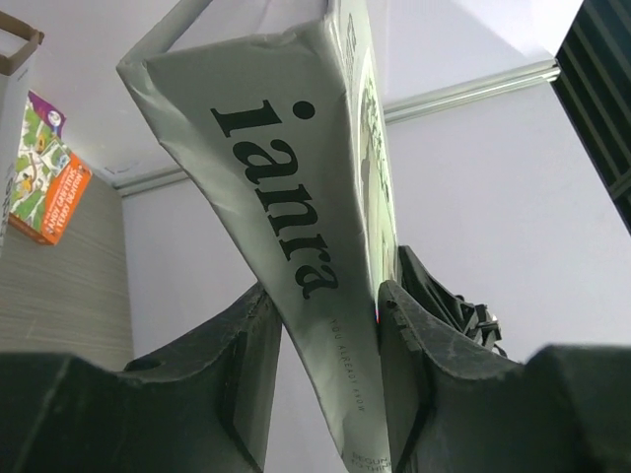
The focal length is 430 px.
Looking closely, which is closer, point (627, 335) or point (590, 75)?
point (627, 335)

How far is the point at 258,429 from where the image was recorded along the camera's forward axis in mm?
101

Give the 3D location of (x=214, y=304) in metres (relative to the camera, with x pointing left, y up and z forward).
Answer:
(0.188, -0.127, 0.806)

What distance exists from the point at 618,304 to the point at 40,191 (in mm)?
925

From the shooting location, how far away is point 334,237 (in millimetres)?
102

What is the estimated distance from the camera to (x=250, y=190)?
0.09m

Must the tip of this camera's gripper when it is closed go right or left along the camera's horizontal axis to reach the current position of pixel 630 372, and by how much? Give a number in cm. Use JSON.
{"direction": "right", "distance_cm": 2.1}

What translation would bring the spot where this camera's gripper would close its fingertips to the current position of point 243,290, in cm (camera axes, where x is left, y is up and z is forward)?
(14.0, -8.2, 65.9)

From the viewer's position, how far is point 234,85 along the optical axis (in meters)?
0.08

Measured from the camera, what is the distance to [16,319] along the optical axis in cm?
53.3

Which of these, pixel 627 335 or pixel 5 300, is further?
pixel 627 335

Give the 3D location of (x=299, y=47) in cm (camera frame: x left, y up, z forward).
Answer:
(0.3, 3.2, 7.3)

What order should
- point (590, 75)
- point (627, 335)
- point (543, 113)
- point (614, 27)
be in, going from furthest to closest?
point (590, 75) > point (614, 27) > point (543, 113) > point (627, 335)

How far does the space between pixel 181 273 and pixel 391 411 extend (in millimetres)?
780

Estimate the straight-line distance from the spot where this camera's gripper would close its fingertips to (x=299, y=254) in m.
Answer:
0.05

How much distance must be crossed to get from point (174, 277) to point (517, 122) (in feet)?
2.49

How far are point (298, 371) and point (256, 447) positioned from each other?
0.68 meters

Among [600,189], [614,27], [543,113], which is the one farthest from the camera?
[614,27]

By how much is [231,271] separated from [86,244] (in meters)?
0.25

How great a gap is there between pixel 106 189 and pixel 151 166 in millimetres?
96

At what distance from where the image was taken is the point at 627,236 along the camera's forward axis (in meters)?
0.76

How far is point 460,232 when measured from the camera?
79.1cm

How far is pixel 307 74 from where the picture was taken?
0.248 ft

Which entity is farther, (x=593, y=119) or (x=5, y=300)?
(x=593, y=119)

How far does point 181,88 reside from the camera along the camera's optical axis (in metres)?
0.08

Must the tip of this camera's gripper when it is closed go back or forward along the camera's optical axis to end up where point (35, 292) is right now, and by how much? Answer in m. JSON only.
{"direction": "forward", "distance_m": 0.428}

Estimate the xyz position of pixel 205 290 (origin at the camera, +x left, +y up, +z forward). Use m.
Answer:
(0.207, -0.102, 0.817)
